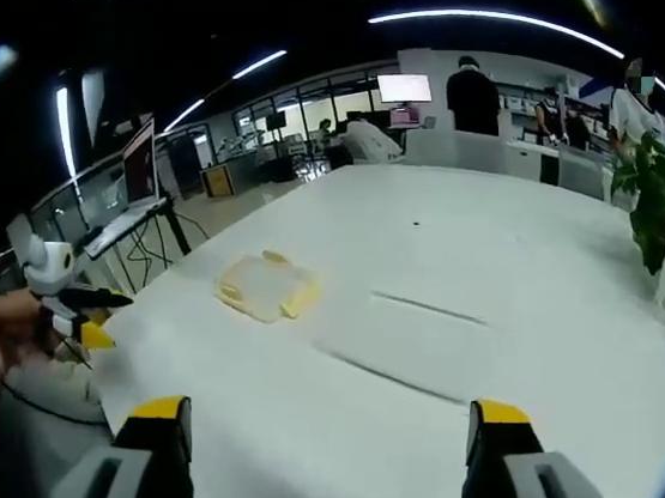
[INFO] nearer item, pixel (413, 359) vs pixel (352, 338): pixel (413, 359)
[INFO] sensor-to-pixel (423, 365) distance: 8.5 in
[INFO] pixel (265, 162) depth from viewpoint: 196.0 in
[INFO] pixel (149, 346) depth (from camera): 11.7 in
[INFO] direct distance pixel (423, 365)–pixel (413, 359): 0.5 in
